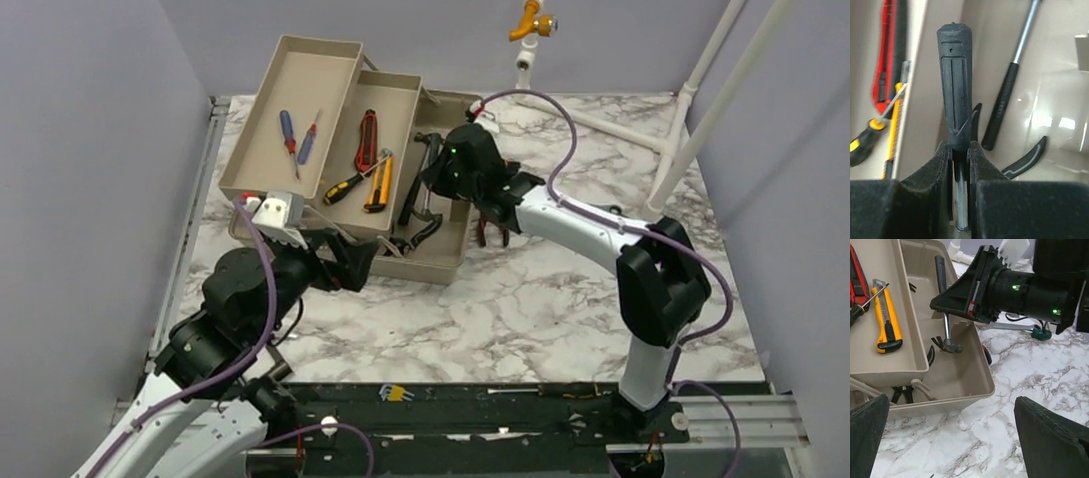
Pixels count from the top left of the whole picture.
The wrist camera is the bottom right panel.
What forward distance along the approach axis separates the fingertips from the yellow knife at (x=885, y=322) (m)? Roughly 0.192 metres ahead of the tips.
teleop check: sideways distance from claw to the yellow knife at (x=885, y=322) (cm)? 10.9 centimetres left or so.
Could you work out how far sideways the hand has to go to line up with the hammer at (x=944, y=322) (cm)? About 2.1 centimetres left, I think.
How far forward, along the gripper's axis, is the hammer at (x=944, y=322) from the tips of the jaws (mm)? Approx. 213 millimetres.
